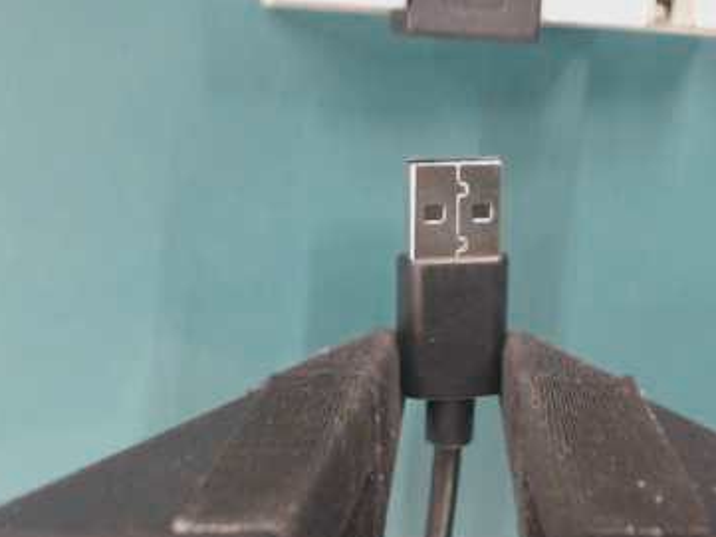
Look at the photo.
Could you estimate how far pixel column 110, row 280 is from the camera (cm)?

23.3

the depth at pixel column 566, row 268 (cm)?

24.8

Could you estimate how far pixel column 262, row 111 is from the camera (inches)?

9.1

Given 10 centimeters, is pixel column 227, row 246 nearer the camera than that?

no

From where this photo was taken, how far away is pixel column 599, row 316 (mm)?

251

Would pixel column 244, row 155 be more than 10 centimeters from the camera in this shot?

yes

